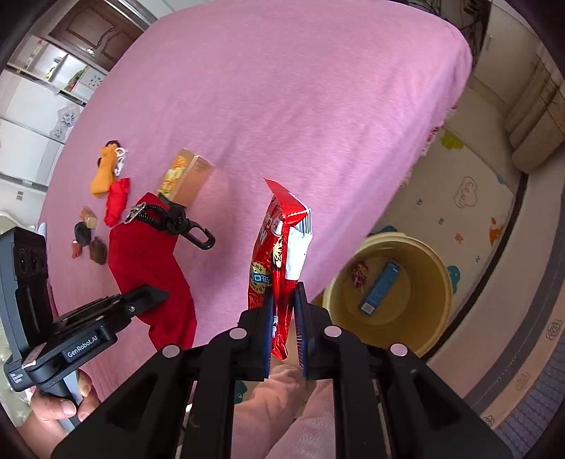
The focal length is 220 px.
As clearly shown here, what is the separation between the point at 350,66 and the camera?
0.667ft

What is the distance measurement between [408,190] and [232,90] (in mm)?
630

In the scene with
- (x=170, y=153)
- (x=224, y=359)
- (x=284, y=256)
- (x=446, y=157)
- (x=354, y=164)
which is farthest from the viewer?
(x=446, y=157)

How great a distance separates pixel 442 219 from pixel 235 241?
27.30 inches

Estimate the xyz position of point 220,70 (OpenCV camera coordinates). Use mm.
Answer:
(-110, -300, 294)

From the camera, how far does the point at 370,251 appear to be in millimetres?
571

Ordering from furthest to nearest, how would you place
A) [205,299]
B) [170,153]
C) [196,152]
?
[170,153] > [196,152] > [205,299]

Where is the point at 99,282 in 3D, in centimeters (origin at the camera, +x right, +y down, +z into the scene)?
(-42.4, 10.5, 36.3)

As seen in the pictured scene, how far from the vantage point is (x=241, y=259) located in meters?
0.23

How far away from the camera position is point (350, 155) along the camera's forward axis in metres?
0.21

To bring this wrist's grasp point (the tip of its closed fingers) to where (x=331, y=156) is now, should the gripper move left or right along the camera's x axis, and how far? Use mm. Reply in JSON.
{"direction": "right", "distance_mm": 51}

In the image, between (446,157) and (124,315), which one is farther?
(446,157)

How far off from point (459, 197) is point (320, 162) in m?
0.69

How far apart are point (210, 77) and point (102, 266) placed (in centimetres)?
45.2

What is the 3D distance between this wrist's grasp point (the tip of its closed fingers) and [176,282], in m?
0.10

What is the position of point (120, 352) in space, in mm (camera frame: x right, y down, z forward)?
(-324, 231, 299)

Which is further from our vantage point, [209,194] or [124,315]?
[209,194]

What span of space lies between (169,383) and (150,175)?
1.185 feet

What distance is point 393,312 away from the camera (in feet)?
1.90

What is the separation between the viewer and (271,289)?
0.369ft

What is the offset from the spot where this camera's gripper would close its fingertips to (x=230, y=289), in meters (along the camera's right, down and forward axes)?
(-0.058, 0.022, 0.105)

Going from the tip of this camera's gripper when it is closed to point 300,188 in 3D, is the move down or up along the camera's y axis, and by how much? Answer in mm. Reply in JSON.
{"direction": "up", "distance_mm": 86}

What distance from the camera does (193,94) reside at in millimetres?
310

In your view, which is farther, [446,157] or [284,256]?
[446,157]

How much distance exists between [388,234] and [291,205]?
361 mm

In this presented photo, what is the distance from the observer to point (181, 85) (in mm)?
335

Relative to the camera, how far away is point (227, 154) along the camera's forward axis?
250 millimetres
